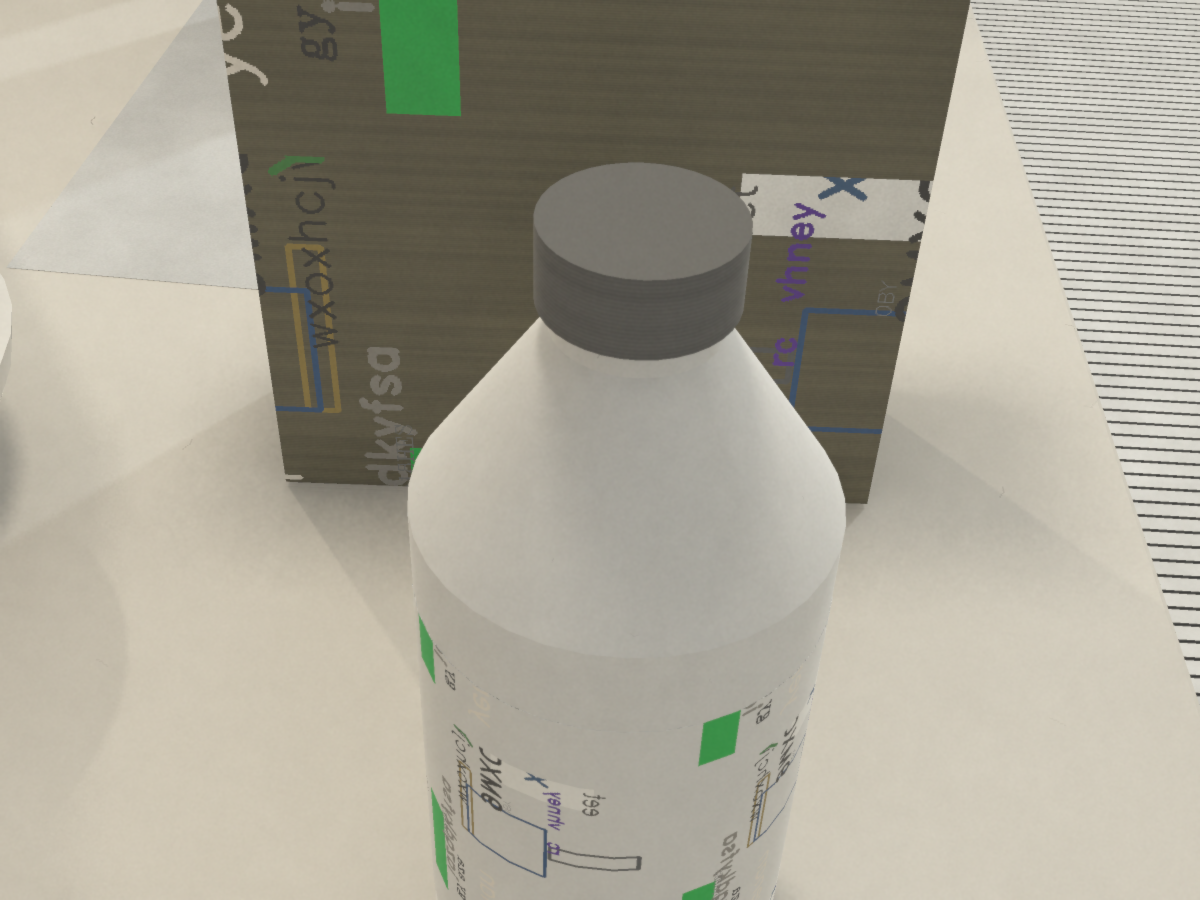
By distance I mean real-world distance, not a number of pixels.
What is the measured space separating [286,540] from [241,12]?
0.14 m

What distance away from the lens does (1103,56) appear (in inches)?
88.82

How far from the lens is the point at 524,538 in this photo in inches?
8.25

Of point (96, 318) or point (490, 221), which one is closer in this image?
point (490, 221)

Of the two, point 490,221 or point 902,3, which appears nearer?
point 902,3

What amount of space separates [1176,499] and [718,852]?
1367 mm

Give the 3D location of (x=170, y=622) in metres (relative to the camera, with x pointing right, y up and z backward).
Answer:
(-0.106, -0.043, -0.365)

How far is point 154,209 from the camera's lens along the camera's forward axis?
50.8 centimetres

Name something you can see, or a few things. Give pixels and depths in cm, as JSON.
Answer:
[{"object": "bottle", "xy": [622, 569], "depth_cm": 20.6}]

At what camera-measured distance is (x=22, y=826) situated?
31.9 cm

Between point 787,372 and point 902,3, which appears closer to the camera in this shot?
point 902,3

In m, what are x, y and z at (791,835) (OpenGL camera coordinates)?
(0.042, -0.085, -0.324)

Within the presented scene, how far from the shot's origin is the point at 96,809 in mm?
323

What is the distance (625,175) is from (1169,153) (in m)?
2.02

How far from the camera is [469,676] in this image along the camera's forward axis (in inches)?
8.86

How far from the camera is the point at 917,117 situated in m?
0.33

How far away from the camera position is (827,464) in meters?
0.23
